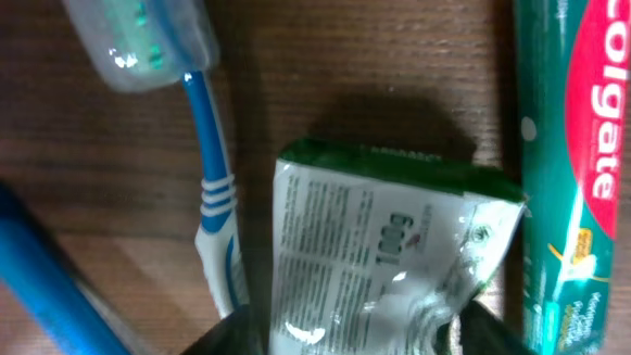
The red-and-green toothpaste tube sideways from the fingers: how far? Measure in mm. 47 mm to the right
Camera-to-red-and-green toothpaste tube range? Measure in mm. 71 mm
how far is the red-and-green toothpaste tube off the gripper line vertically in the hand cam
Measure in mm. 71 mm up
